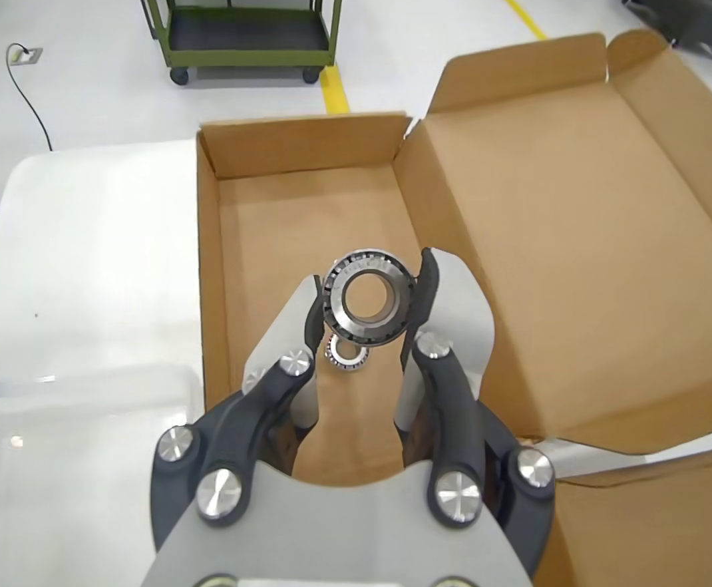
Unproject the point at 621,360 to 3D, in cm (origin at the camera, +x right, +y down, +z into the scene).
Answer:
(18.7, 4.8, 21.8)

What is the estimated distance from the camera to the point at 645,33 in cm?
26.2

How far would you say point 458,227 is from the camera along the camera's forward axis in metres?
0.27

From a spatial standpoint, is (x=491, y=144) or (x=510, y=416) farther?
(x=491, y=144)

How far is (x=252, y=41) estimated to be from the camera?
1.14 m

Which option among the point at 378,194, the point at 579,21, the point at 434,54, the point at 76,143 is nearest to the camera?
the point at 378,194

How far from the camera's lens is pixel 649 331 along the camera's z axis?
0.22 m

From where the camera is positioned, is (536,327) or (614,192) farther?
(614,192)

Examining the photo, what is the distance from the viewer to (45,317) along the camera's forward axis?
0.26m

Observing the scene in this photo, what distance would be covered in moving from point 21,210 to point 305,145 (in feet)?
0.98

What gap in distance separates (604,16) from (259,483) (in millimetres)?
3284

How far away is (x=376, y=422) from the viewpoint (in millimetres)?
259

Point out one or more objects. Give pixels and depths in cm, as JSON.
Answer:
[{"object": "bearing", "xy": [370, 332], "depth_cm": 12.8}, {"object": "green two-shelf cart", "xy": [247, 58], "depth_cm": 112.7}]

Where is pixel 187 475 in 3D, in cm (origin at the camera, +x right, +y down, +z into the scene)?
(-3.5, 3.8, 6.6)

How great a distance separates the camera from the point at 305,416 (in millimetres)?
92

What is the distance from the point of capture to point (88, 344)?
26.1 cm

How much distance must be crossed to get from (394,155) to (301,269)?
170mm

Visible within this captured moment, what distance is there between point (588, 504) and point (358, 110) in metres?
1.36
